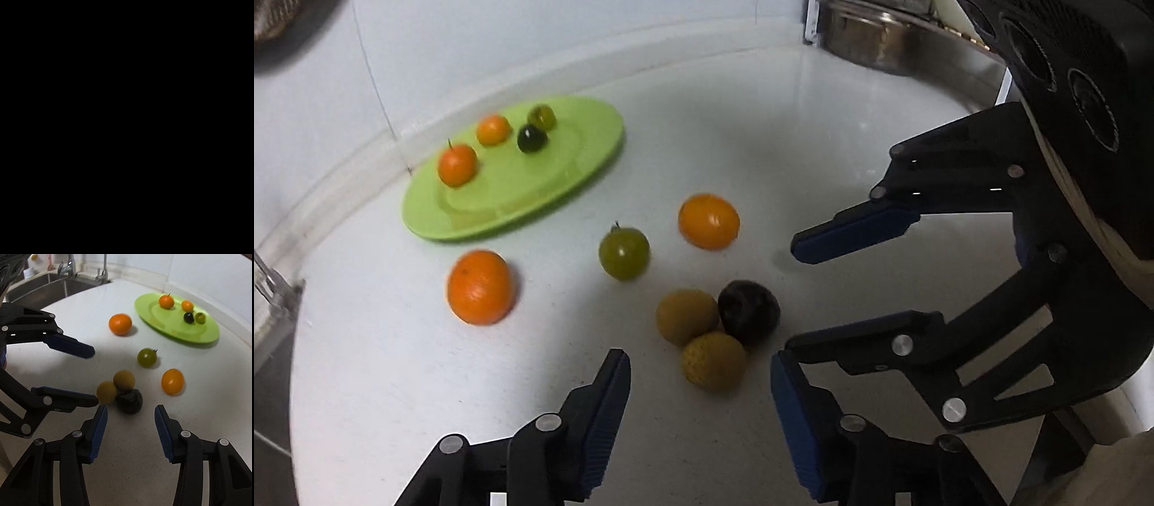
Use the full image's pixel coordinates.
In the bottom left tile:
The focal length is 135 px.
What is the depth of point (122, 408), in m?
0.145
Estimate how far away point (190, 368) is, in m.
0.210
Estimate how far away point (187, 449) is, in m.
0.061
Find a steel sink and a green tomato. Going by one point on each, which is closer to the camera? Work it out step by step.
Steel sink: pixel (52, 287), depth ≈ 50.3 cm
Green tomato: pixel (146, 357), depth ≈ 18.6 cm
Compare the depths: 18.6 < 50.3
Closer: green tomato
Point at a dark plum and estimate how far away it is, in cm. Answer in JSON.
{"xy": [130, 401], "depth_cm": 14.3}
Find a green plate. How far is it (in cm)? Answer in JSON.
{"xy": [172, 328], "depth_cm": 26.2}
